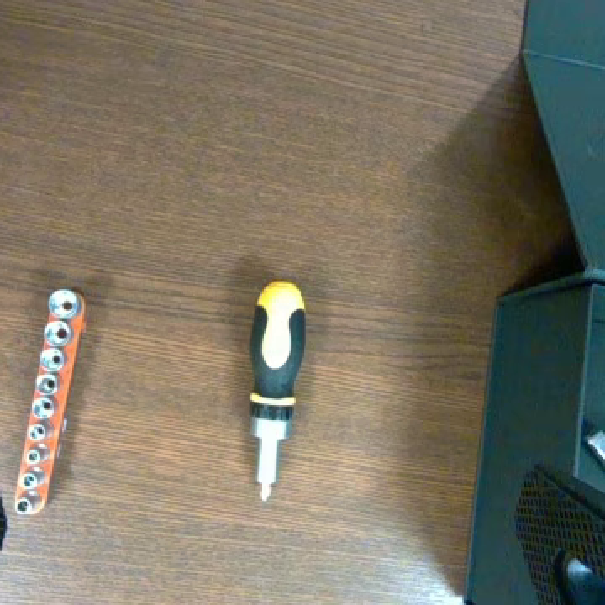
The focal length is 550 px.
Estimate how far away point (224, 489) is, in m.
0.308
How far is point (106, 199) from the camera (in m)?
0.323
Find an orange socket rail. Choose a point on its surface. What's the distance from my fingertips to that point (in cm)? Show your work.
Where the fingertips would meet: at (258, 496), depth ≈ 9.5 cm
Orange socket rail: at (66, 325), depth ≈ 29.4 cm
Ahead = object depth − fingertip depth = 29.4 − 9.5 = 19.9 cm
Right of the fingertips ≈ -10.5 cm
Down from the fingertips ≈ -2.2 cm
Distance = √(ahead² + right² + down²) = √(19.9² + (-10.5)² + (-2.2)²) = 22.6 cm
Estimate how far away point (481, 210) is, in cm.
34.3
